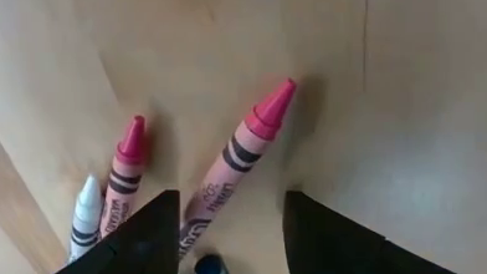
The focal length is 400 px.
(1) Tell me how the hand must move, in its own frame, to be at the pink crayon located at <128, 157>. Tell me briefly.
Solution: You'd move 28 millimeters left, 16 millimeters up and 1 millimeter back.
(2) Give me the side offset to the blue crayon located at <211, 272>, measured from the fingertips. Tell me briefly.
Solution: 6 millimeters left, roughly.
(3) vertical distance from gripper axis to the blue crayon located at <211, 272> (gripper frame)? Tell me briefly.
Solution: Jog 24 millimeters down.
